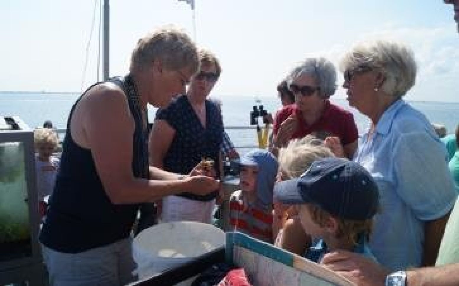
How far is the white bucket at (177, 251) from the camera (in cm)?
163.0
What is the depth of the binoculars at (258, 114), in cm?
603.9
